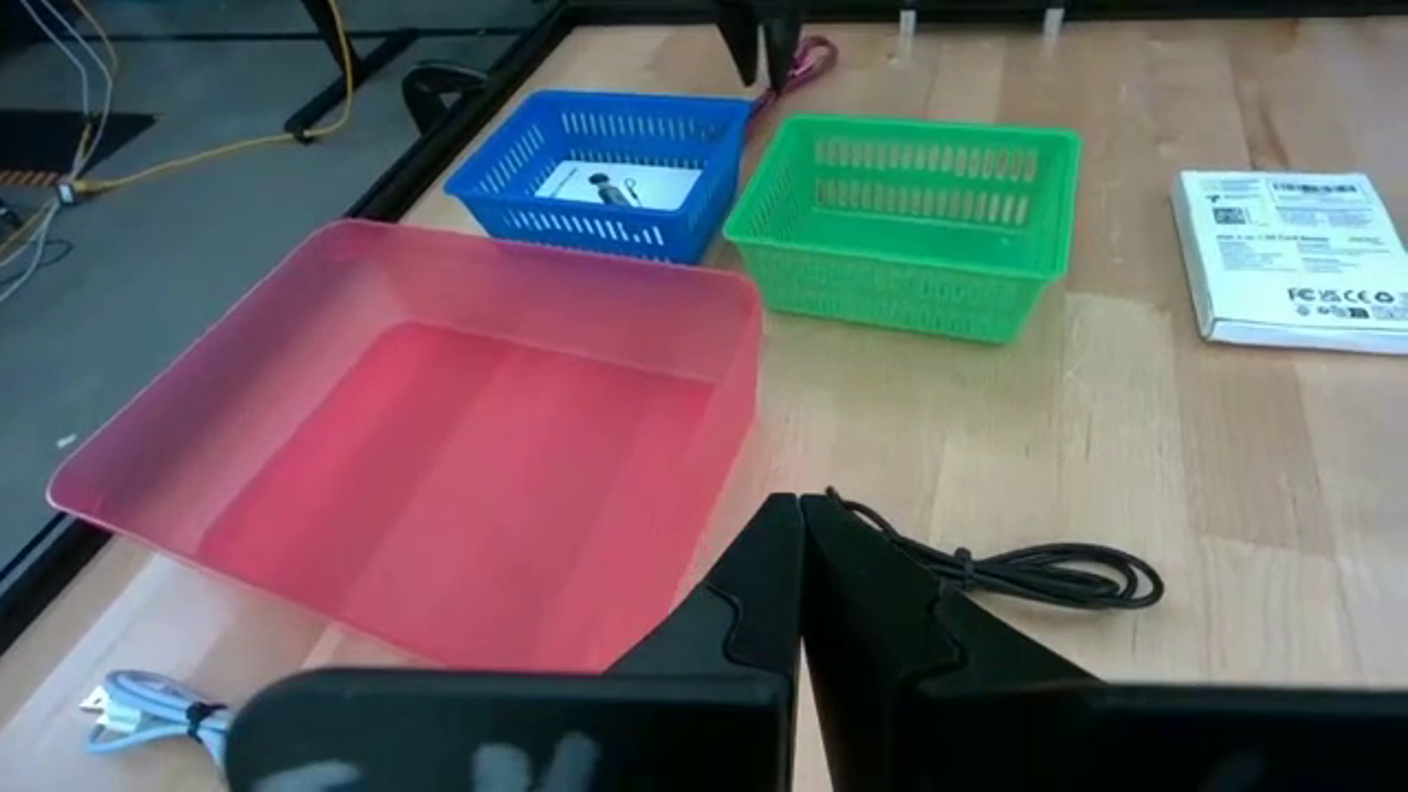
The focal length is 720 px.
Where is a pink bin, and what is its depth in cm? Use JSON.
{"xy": [427, 449], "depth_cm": 35.7}
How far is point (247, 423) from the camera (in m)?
0.36
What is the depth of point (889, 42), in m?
0.56
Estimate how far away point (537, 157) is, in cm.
47.1
